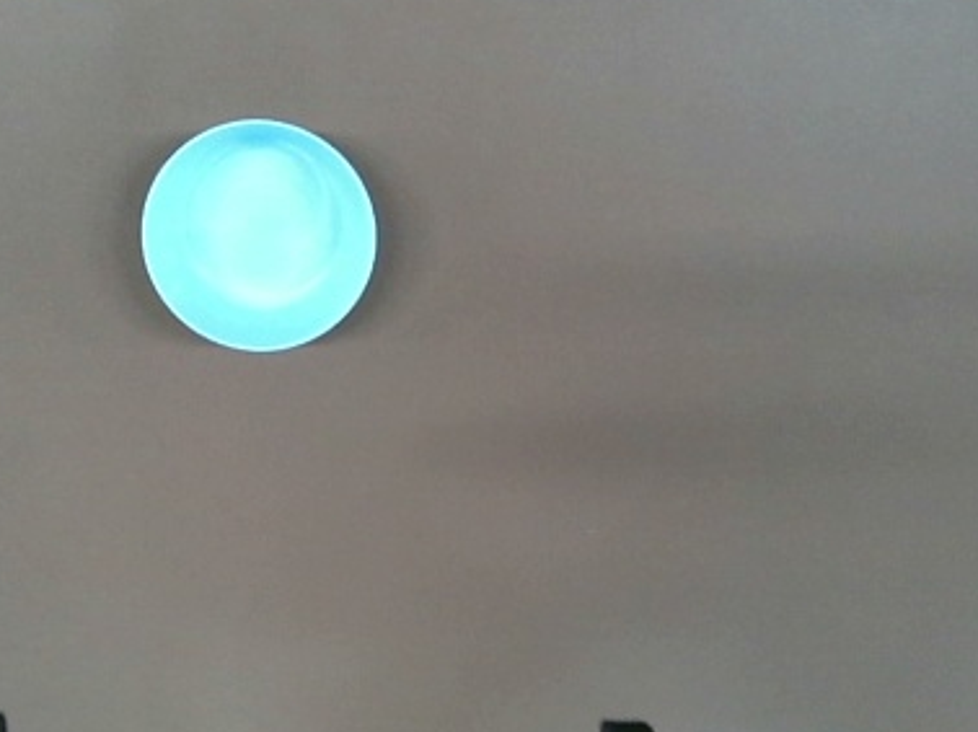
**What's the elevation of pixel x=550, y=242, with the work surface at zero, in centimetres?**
about 0.0 cm

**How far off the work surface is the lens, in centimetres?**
about 55.6 cm

